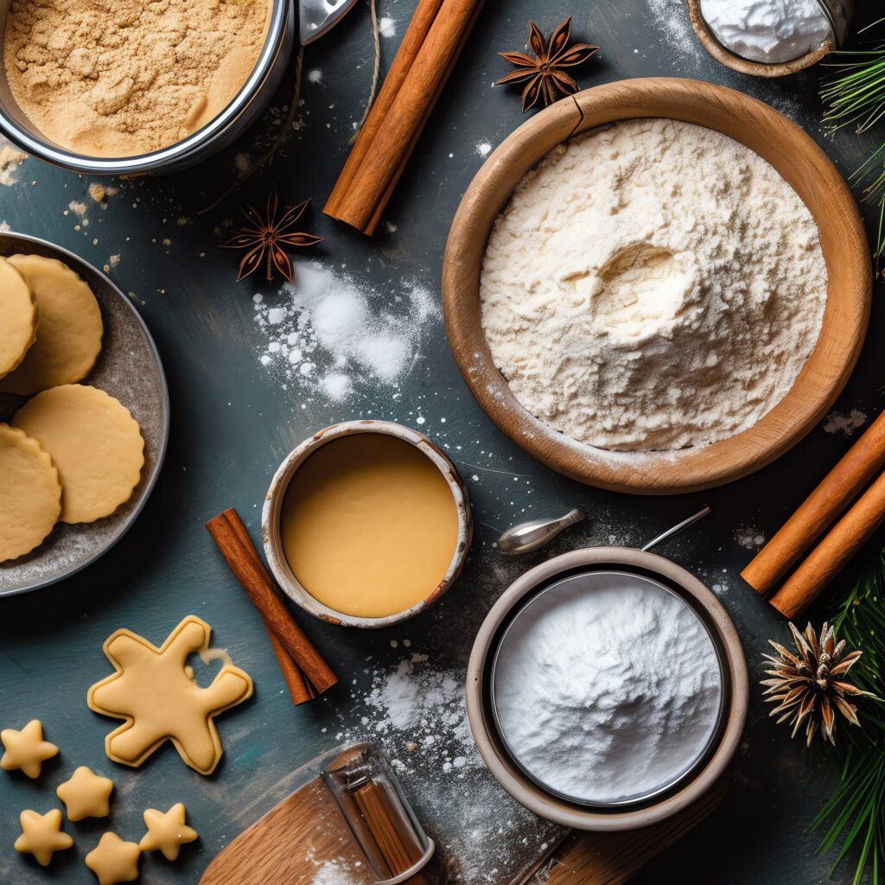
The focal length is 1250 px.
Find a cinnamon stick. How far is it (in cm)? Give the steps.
Location: (266, 597)
Opposite edges: (217, 516), (325, 690)
Span in pixels = √((325 − 217)² + (690 − 516)²) = 205 px
True span ≈ 9.4 cm
Depth = focal length × true span ÷ span in pixels = 1250 × 9.4 ÷ 205 = 57.3 cm
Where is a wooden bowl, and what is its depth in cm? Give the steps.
Location: (786, 162)
Opposite edges: (442, 294), (871, 272)
Span in pixels = √((871 − 442)² + (294 − 272)²) = 430 px
True span ≈ 18.4 cm
Depth = focal length × true span ÷ span in pixels = 1250 × 18.4 ÷ 430 = 53.5 cm
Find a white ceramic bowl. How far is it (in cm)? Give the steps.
Location: (684, 786)
Opposite edges: (501, 783), (716, 600)
Span in pixels = √((716 − 501)² + (783 − 600)²) = 282 px
True span ≈ 11.9 cm
Depth = focal length × true span ÷ span in pixels = 1250 × 11.9 ÷ 282 = 52.7 cm
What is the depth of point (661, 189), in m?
0.528
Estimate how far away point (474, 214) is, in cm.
53.8
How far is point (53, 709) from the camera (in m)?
0.596
